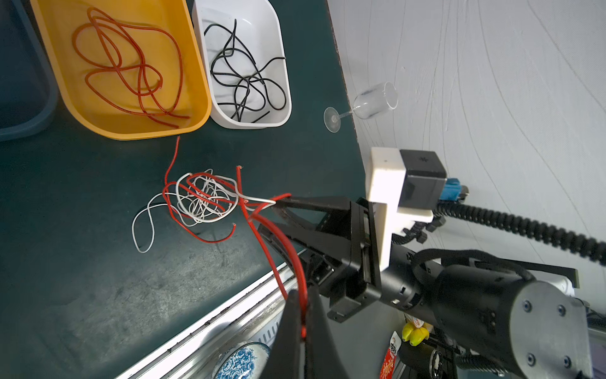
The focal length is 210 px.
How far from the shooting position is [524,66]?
1.382 feet

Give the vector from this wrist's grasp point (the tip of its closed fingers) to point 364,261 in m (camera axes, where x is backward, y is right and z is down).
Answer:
(-0.081, 0.054, 0.010)

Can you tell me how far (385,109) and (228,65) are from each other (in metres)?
0.337

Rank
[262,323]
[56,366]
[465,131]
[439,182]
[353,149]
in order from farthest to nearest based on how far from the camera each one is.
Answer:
1. [353,149]
2. [465,131]
3. [262,323]
4. [56,366]
5. [439,182]

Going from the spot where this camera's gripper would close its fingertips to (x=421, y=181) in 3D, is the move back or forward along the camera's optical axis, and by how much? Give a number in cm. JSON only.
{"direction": "forward", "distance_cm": 4.3}

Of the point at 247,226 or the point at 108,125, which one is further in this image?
the point at 247,226

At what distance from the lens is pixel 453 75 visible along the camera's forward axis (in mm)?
502

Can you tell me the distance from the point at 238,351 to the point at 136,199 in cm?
27.8

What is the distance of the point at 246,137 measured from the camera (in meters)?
0.434

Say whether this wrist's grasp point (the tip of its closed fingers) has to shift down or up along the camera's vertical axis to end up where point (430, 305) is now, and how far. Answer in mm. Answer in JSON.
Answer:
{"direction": "down", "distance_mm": 53}

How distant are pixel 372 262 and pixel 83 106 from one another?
39.7 centimetres

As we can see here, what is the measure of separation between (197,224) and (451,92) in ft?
2.059

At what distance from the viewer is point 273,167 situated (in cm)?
46.9

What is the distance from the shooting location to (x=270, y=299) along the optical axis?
44.2 centimetres

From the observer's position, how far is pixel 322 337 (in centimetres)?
6.7

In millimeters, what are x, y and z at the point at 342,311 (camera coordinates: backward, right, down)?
(-187, 37, 106)

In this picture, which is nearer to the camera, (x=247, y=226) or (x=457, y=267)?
(x=457, y=267)

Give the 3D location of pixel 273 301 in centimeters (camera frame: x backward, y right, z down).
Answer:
(-44.6, -5.6, 23.1)

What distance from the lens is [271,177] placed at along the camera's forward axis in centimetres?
46.3

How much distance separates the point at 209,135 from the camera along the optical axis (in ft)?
1.272

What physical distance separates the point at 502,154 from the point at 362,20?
1.594 feet

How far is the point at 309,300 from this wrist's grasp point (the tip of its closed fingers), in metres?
0.013

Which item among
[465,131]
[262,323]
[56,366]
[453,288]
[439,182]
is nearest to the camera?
[439,182]

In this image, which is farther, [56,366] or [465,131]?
[465,131]

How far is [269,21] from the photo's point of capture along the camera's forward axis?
1.420 ft

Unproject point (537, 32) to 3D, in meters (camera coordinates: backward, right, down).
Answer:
(-0.398, 0.450, -0.267)

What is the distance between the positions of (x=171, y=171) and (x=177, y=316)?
21.9cm
